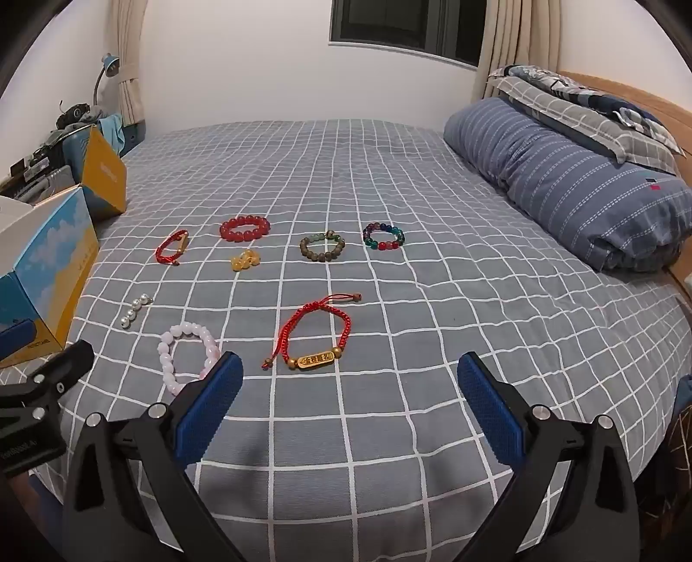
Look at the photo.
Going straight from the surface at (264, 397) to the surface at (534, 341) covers 262 millimetres.
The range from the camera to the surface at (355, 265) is 304 millimetres.
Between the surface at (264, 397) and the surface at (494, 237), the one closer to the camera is the surface at (264, 397).
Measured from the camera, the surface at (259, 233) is 343 millimetres away.
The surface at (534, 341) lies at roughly 229 millimetres from the camera.
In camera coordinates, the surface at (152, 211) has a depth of 407 millimetres.
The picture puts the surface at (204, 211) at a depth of 406 millimetres.
